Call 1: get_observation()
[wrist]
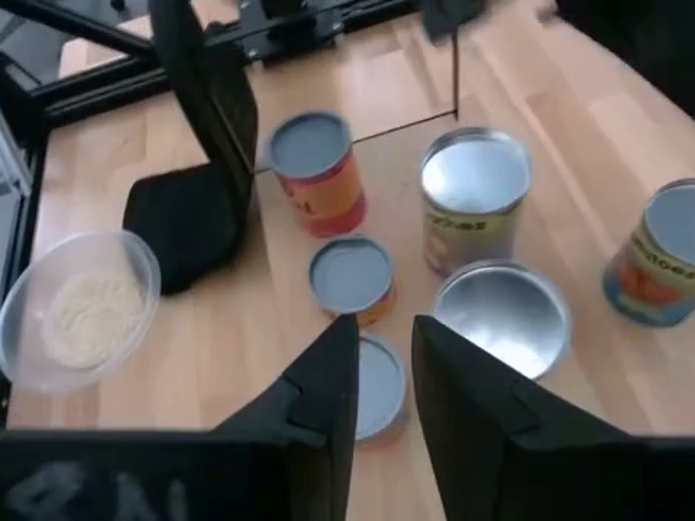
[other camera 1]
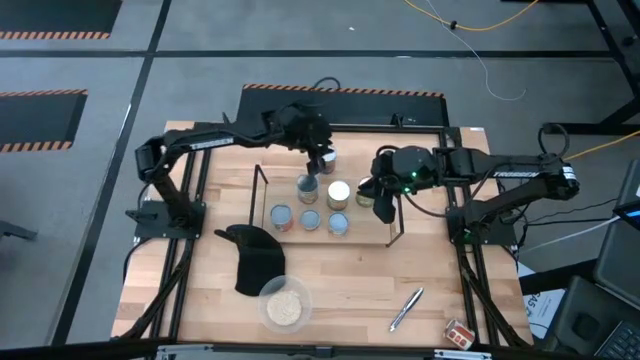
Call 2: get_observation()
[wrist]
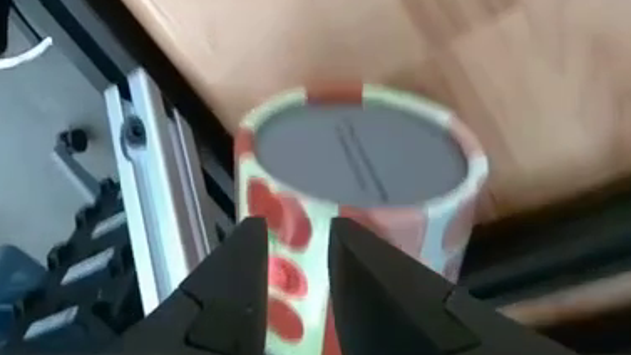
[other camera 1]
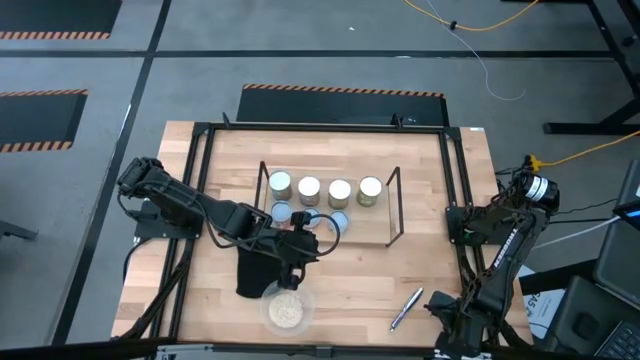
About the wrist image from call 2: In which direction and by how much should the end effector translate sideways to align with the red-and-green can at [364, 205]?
Right by 0.014m.
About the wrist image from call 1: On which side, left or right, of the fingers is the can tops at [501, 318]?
Right.
